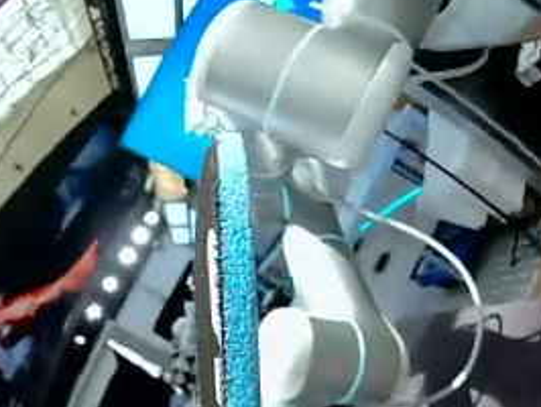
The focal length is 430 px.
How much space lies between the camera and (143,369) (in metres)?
4.590

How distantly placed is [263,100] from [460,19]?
1.043 feet

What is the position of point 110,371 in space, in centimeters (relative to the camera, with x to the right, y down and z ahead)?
(-187.9, 188.1, 448.5)

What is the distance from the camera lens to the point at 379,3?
15.90 inches

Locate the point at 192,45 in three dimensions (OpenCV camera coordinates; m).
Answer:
(-0.287, -0.621, 1.570)

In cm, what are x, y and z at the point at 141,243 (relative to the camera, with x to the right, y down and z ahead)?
(-162.3, 45.8, 526.0)

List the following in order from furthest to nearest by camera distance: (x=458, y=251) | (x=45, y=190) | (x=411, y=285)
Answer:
(x=45, y=190) → (x=411, y=285) → (x=458, y=251)

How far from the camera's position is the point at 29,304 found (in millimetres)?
4577

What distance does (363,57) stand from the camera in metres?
0.360

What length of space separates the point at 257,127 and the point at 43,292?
204.40 inches

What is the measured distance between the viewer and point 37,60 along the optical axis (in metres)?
4.555

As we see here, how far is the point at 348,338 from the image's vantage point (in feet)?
1.435

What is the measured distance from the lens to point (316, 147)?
0.389 metres

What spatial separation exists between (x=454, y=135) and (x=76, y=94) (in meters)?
4.878

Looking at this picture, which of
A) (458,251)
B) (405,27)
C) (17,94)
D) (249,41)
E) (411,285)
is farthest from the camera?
(17,94)

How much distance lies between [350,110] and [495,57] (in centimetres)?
181.7

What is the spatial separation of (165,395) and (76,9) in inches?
184.61

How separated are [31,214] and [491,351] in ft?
18.131

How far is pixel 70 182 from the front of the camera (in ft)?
17.197

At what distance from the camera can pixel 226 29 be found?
14.14 inches

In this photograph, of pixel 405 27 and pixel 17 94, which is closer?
pixel 405 27
